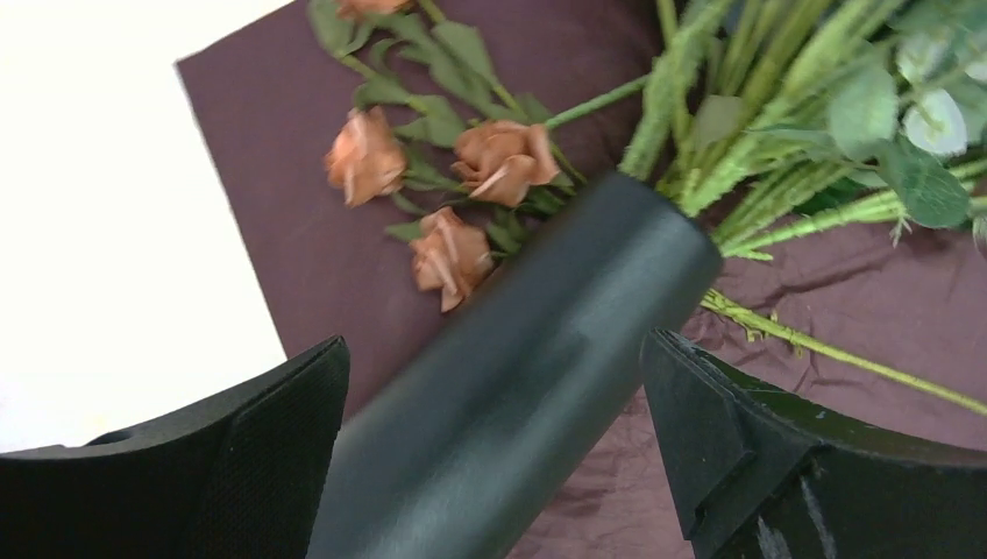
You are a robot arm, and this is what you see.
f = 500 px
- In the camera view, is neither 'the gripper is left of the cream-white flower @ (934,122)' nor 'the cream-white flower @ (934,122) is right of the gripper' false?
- yes
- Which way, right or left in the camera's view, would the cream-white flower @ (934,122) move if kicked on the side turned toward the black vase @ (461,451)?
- right
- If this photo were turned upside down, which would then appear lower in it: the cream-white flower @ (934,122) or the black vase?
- the cream-white flower
